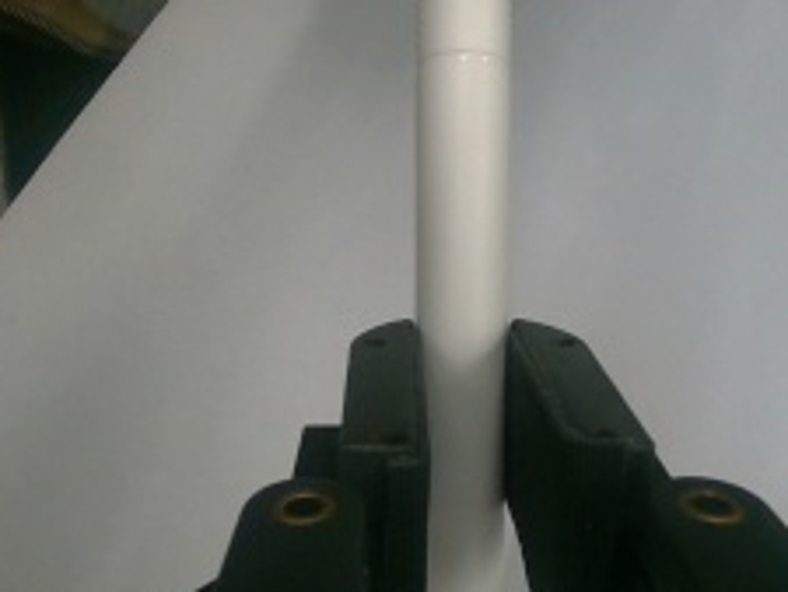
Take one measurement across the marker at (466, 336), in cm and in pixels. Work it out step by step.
Actual span ≈ 1.0 cm
Opposite edges: (420, 336), (501, 336)
Apparent span = 501 − 420 = 81 px
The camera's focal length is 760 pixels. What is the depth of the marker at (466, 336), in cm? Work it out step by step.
Distance = focal length × actual span / apparent span = 760 × 1.0 / 81 = 9.4 cm
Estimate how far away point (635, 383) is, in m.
0.227
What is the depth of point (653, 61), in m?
0.263
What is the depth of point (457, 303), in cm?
9.3
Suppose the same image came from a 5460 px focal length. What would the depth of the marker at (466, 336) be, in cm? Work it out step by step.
Distance = focal length × actual span / apparent span = 5460 × 1.0 / 81 = 67.4 cm
